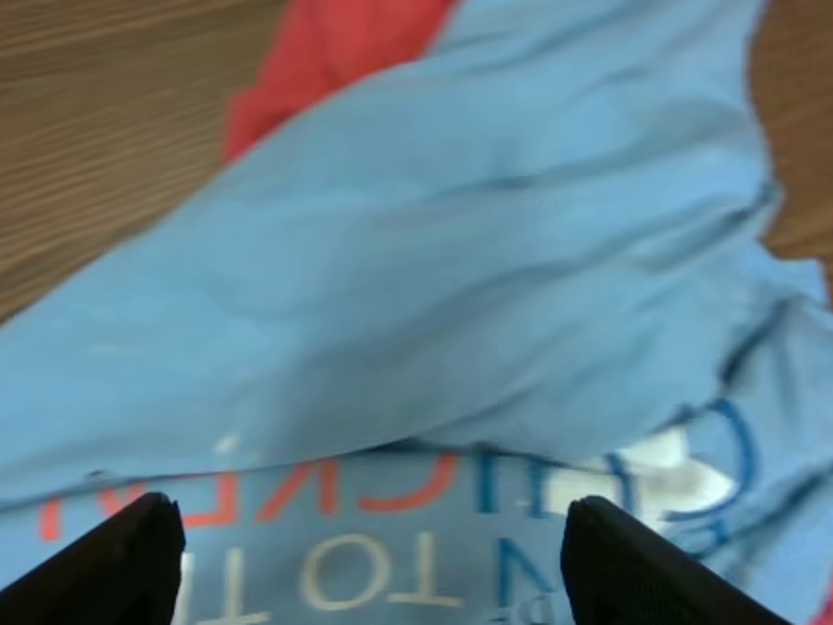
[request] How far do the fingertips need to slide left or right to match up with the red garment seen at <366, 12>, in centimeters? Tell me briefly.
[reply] 0.4 cm left, roughly.
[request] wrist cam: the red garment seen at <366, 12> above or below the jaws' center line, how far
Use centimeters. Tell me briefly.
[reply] A correction of 7.6 cm up.
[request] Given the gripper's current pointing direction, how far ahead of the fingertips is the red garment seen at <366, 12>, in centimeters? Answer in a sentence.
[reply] It's 27.5 cm.
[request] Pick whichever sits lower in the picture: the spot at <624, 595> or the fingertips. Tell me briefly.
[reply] The spot at <624, 595> is lower in the picture.
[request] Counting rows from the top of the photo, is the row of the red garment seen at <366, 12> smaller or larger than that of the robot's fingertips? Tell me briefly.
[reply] The row number is smaller for the red garment seen at <366, 12>.
